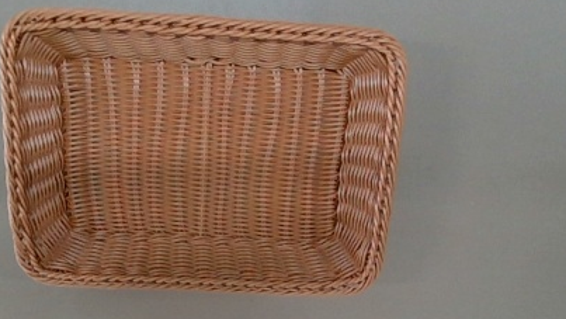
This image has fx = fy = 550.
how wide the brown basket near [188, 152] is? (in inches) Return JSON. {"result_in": 9.3}
